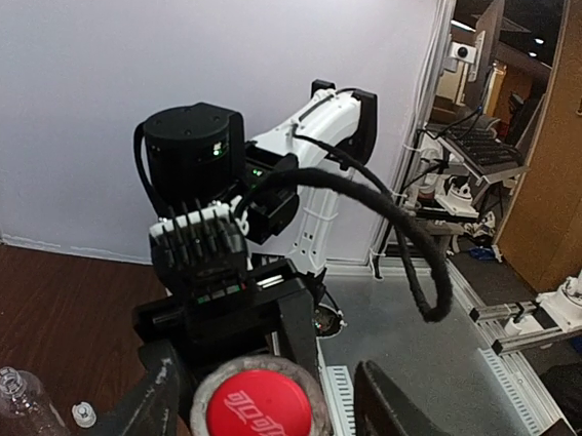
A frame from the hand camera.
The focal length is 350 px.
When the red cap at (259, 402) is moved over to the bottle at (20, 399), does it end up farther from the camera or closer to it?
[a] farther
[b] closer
a
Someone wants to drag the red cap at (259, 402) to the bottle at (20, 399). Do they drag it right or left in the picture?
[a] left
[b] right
a
